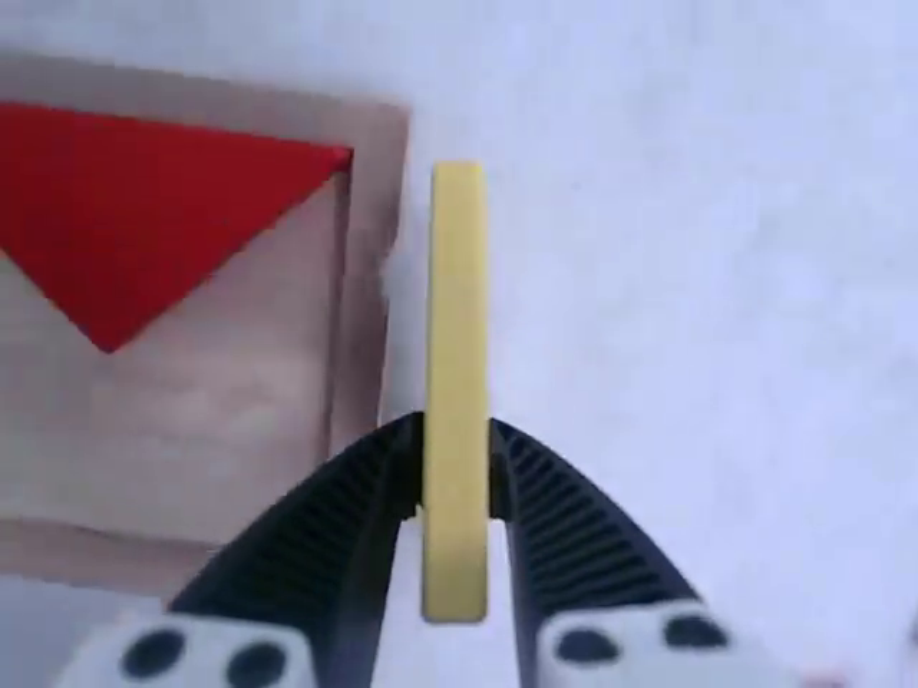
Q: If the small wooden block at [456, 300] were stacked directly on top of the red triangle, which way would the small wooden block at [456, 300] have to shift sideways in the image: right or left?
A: left
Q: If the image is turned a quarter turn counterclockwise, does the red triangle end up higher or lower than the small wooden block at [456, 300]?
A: lower
